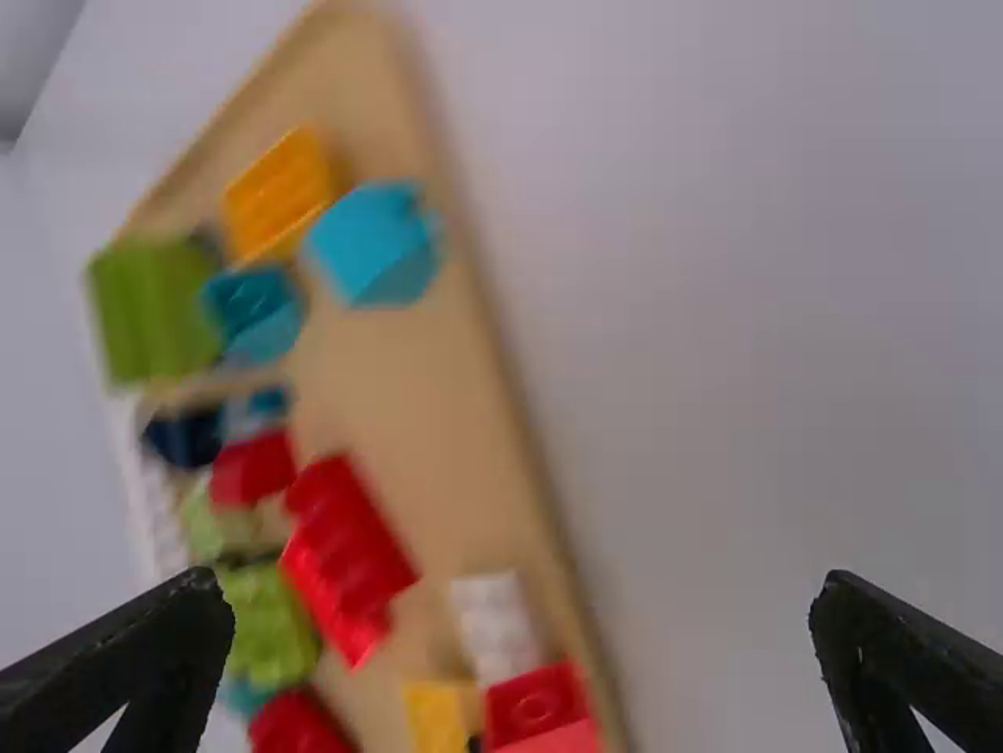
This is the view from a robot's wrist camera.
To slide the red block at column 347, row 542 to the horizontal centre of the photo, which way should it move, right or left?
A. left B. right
B
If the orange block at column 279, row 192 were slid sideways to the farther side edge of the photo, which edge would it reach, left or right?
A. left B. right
B
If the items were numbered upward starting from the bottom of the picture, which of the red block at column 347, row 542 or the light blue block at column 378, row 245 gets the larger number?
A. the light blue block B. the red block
A
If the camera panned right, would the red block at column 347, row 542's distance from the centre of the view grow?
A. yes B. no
A
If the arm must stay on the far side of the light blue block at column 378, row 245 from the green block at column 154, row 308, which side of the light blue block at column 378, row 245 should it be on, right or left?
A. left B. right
B
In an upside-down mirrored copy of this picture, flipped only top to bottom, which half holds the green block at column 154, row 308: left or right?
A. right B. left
B
